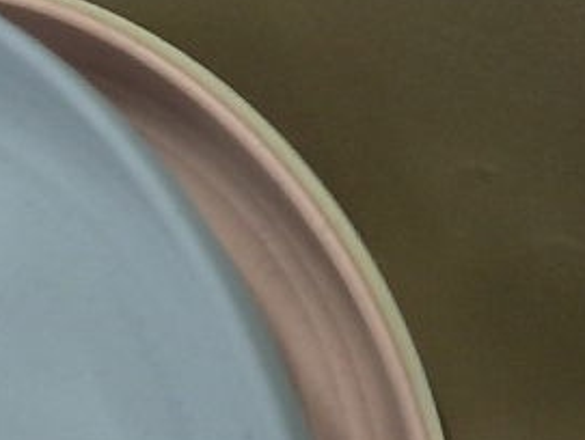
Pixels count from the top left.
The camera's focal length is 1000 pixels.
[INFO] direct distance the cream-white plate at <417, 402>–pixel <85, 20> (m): 0.097
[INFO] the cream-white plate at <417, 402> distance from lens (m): 0.193
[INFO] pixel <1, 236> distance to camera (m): 0.202
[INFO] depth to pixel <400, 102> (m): 0.204
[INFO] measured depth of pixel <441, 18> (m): 0.199
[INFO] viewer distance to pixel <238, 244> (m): 0.207
